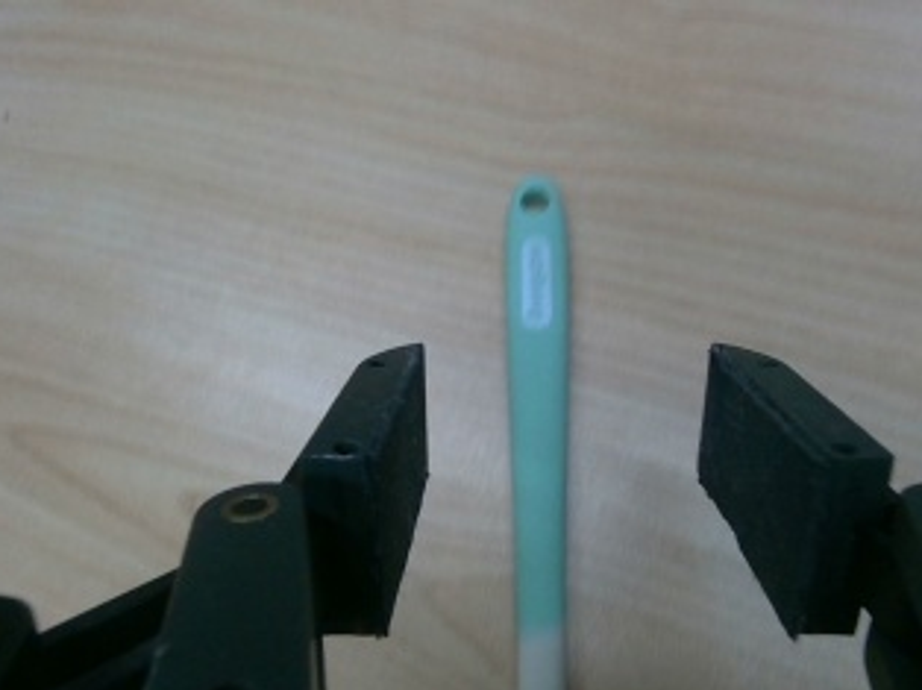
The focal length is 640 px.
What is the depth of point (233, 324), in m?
0.161
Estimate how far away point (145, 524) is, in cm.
14.3
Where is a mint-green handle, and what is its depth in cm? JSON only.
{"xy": [538, 248], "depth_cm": 15.6}
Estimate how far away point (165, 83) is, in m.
0.195
